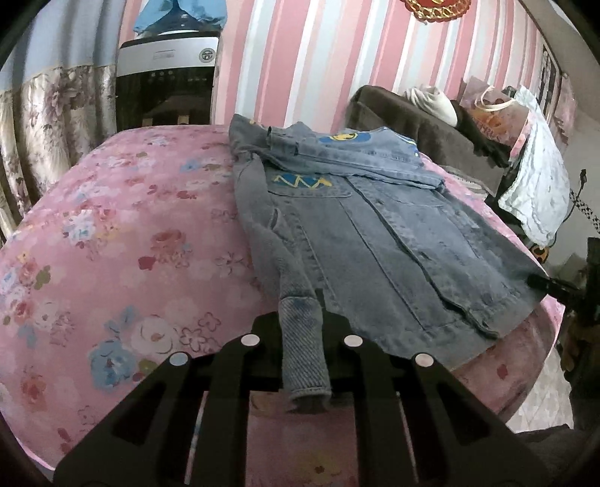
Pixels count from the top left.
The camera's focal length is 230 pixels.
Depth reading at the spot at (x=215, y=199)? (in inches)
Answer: approximately 10 inches
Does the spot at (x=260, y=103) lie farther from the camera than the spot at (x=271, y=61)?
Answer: yes
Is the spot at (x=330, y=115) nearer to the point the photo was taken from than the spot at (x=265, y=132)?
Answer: no
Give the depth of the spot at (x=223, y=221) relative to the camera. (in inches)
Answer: approximately 9 inches
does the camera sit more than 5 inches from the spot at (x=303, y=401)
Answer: no
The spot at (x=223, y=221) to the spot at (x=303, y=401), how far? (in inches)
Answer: approximately 8 inches
